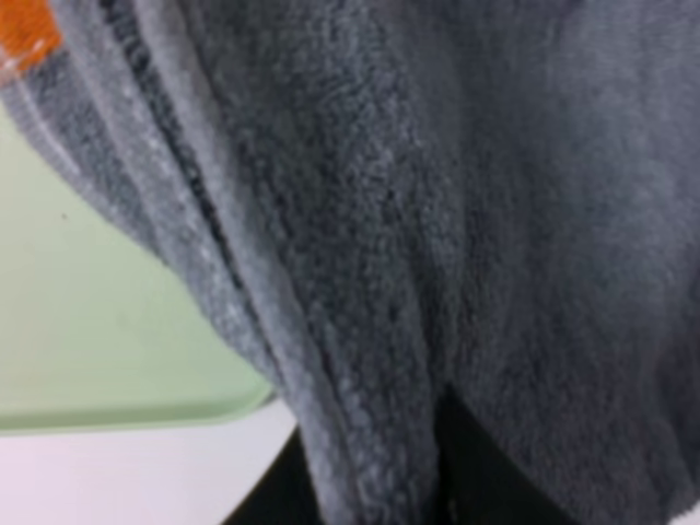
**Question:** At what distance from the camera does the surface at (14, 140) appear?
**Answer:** Maybe 0.263 m.

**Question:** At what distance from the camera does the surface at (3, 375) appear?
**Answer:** Maybe 0.286 m.

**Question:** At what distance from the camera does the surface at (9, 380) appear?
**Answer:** Maybe 0.287 m.

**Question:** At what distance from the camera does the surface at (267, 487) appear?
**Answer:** Maybe 0.087 m.

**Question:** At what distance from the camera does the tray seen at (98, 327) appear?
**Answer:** Maybe 0.277 m.

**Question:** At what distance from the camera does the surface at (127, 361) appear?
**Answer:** Maybe 0.279 m.

